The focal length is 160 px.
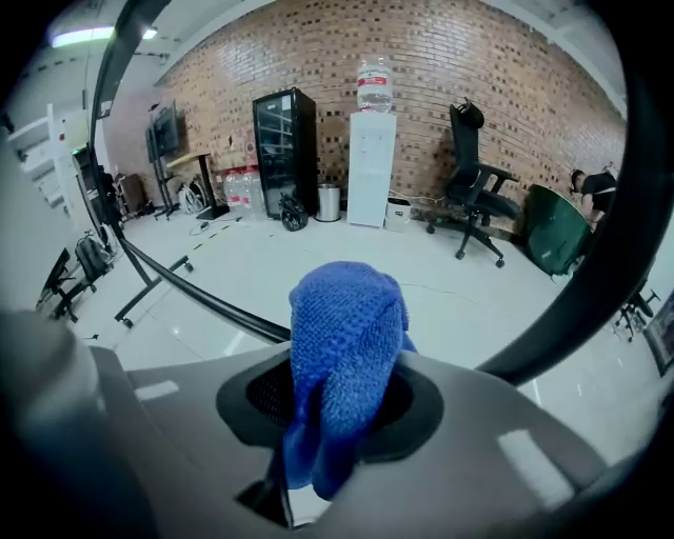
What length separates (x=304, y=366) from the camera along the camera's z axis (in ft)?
0.217

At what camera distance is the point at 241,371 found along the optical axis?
61mm

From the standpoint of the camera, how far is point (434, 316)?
1.884 feet

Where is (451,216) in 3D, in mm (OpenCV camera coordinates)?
(1071, -461, 1215)

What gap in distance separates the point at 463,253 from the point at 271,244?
4.152 feet

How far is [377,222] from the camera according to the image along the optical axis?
3.826 feet

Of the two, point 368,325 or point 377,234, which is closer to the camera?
point 368,325

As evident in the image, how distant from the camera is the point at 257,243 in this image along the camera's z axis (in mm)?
1051

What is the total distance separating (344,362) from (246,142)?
5.218ft

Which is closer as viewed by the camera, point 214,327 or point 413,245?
point 214,327

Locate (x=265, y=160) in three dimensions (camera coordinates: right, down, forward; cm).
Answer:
(-51.7, -83.4, 106.3)

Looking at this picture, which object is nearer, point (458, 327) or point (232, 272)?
point (458, 327)

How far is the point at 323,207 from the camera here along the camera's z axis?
127.0 cm

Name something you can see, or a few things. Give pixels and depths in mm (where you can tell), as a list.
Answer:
- frame bar (201,300)
- cloth (348,348): 64 mm

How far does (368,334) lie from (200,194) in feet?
9.160

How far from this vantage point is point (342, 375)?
0.062 metres

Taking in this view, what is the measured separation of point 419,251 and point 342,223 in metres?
0.622

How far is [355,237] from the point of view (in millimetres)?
1079
